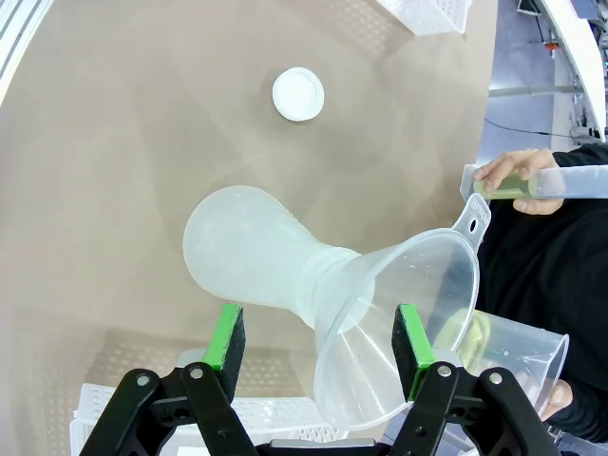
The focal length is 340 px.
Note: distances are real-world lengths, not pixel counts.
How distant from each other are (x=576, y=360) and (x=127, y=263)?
23.20 inches

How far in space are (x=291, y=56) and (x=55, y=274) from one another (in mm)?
304

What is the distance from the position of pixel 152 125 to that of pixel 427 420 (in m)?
0.28

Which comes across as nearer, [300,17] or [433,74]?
[300,17]

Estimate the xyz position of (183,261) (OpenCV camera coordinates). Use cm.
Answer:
(-10.9, 2.6, 29.7)

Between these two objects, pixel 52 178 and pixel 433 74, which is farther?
pixel 433 74

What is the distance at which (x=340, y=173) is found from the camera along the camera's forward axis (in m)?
0.37

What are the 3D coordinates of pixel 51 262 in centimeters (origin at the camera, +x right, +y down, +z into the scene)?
(-21.3, 2.5, 23.4)

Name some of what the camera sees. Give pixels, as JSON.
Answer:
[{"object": "funnel", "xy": [353, 366]}]

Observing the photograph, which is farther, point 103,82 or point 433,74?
point 433,74

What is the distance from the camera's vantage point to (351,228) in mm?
390

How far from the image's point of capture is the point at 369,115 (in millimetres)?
382

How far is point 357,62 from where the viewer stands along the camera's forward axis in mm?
364

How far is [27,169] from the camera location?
21.3cm

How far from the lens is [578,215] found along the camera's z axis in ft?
1.38

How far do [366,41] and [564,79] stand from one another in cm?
416.5

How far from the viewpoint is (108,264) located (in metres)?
0.26

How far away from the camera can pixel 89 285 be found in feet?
0.83
